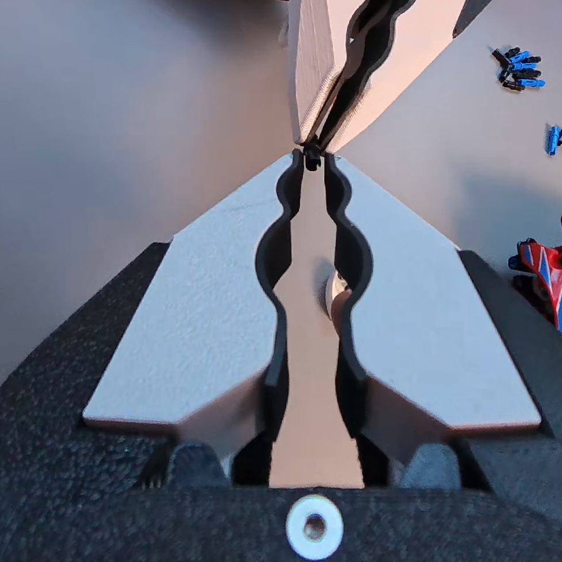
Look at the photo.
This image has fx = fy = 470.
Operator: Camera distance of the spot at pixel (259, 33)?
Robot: Its depth is about 247 mm.
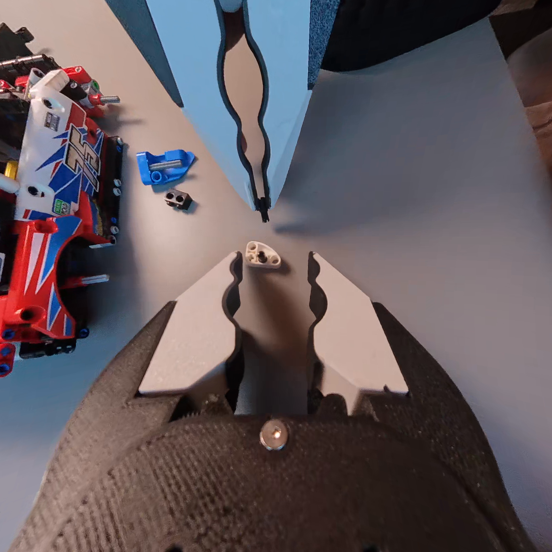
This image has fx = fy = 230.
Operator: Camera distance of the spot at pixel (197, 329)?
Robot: Its depth is about 81 mm.
